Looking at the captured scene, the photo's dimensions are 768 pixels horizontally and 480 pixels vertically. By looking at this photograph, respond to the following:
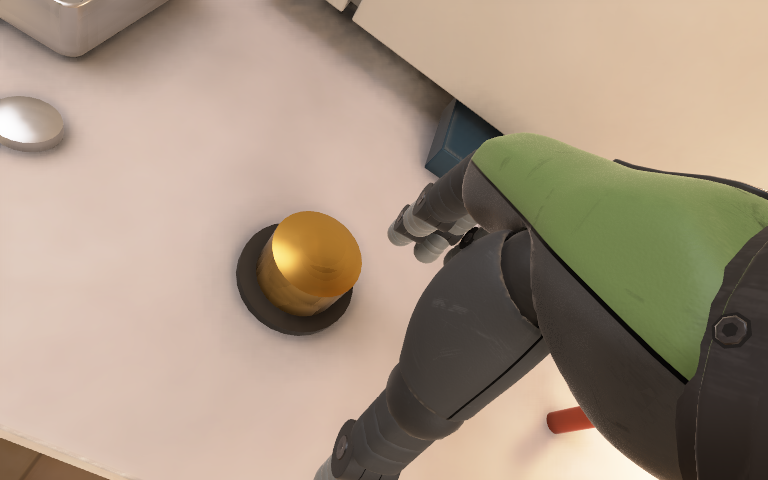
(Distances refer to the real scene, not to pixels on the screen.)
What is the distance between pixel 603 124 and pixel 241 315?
35.0 cm

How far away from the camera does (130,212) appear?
245 mm

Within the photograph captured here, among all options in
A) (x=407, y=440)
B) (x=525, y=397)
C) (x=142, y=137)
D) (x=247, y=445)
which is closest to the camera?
(x=407, y=440)

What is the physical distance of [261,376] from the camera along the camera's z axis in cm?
24.0

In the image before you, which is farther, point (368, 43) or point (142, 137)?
point (368, 43)

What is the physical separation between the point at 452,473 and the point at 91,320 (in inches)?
8.81

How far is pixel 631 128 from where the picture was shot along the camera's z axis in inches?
15.27

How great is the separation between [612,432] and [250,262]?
228mm

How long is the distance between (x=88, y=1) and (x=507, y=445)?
0.388 metres

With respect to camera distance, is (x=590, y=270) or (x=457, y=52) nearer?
(x=590, y=270)

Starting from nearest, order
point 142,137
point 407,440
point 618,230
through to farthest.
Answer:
point 618,230, point 407,440, point 142,137

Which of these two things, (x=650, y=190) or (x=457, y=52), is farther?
(x=457, y=52)

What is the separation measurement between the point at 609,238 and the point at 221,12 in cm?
39.1

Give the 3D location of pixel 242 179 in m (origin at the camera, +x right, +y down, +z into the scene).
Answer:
(-0.097, -0.041, 0.294)

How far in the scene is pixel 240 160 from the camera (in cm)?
30.1

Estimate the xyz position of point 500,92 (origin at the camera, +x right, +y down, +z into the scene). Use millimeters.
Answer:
(107, -136, 396)

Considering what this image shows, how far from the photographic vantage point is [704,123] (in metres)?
0.368

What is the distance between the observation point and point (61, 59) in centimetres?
26.8

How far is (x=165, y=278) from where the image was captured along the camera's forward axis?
238mm

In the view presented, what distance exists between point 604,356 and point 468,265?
0.116ft

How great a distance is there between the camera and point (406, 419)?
10.7cm

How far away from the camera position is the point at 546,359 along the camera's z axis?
14.36 inches

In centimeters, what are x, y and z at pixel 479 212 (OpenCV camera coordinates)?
(2.6, -0.8, 11.8)
